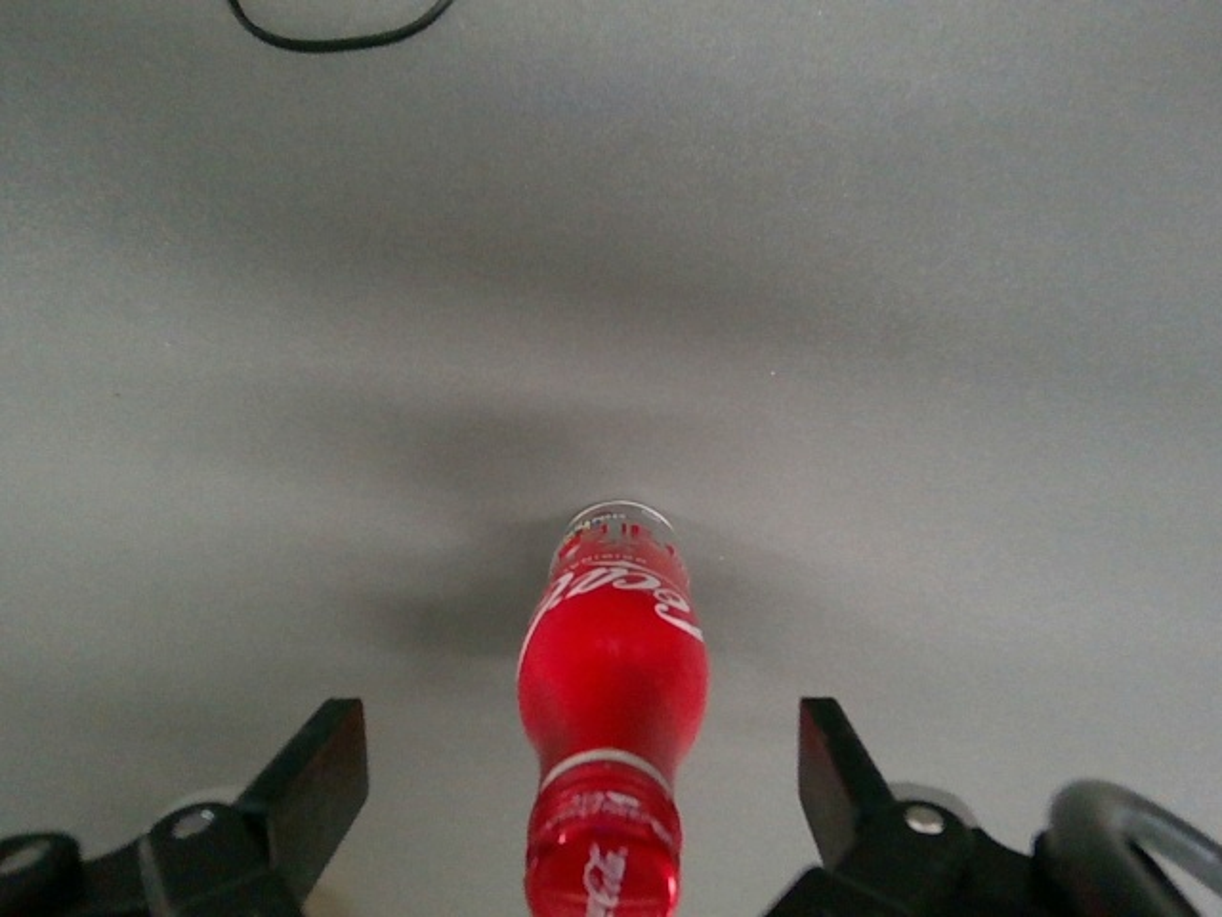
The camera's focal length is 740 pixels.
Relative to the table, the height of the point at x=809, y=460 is 0.0cm.
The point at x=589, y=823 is 17.8cm above the table.
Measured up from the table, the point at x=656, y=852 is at 18.0cm.
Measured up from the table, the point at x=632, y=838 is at 18.0cm.
